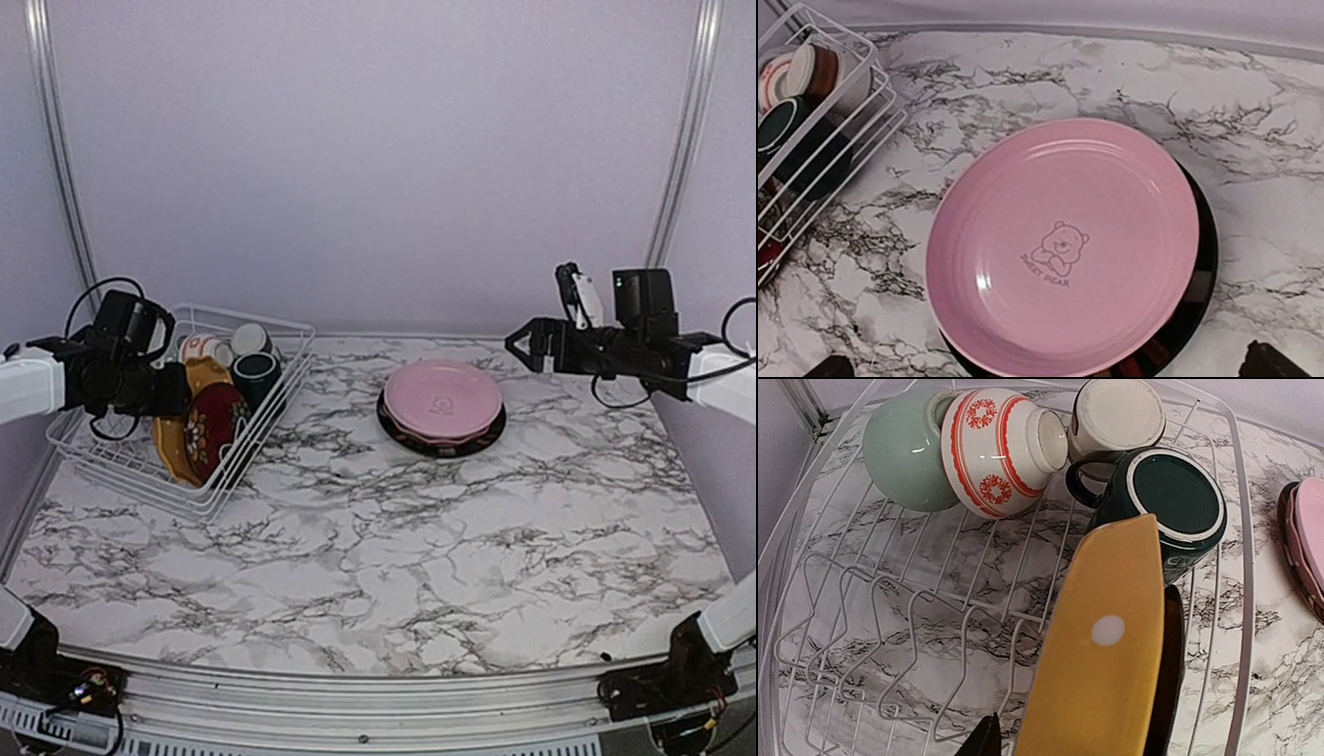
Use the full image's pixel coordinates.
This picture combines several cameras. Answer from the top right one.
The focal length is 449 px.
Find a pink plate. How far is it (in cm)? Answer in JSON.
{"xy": [1064, 239], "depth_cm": 32.1}
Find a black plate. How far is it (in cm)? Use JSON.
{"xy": [1155, 350], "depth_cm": 26.4}
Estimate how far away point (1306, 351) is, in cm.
24.8
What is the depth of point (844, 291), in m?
0.41
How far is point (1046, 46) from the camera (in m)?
0.50
